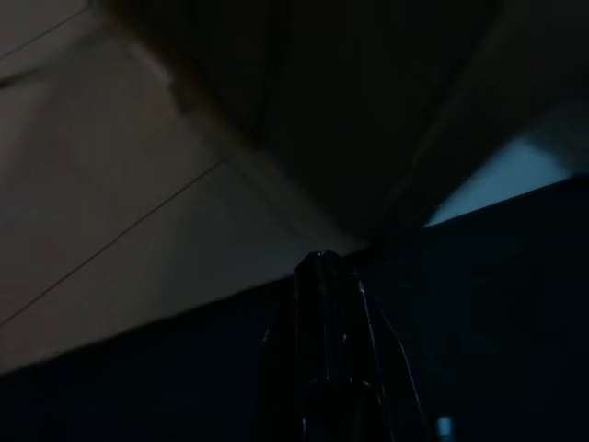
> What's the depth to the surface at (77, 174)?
Depth: 814 mm.
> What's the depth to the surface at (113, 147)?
Depth: 825 mm.
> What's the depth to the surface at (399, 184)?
Depth: 435 mm.
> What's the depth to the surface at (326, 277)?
Depth: 86 mm.
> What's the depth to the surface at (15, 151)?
Depth: 833 mm.
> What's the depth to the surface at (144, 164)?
Depth: 816 mm.
